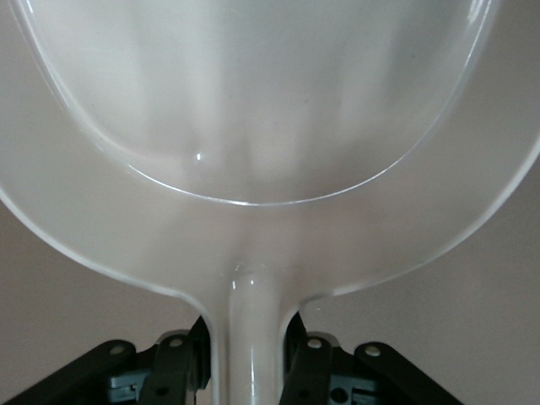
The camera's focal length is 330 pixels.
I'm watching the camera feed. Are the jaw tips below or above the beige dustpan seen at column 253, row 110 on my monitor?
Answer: below
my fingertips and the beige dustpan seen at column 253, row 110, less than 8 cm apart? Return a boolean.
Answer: false
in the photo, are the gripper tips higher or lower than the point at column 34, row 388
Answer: higher
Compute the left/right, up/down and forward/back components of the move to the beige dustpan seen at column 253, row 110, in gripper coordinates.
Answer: right 0.1 cm, up 11.0 cm, forward 0.9 cm
